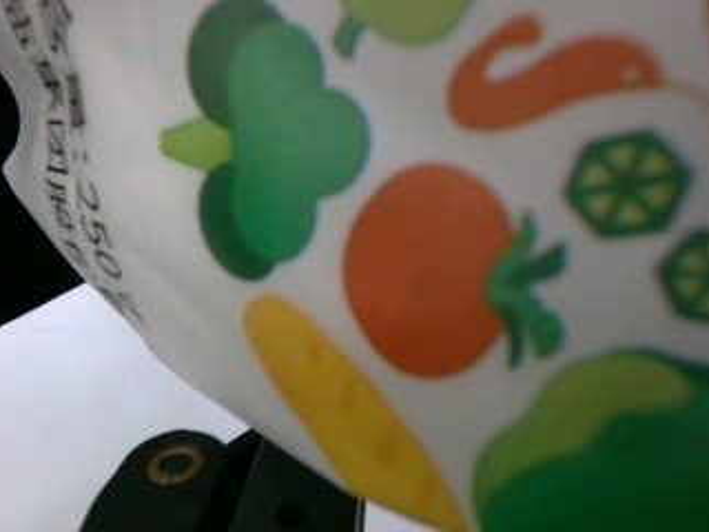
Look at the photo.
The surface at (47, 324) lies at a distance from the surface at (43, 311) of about 2.3 cm.
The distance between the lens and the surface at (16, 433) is 23.7 cm.
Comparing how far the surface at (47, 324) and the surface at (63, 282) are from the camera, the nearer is the surface at (47, 324).
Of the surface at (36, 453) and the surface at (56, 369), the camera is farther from the surface at (56, 369).
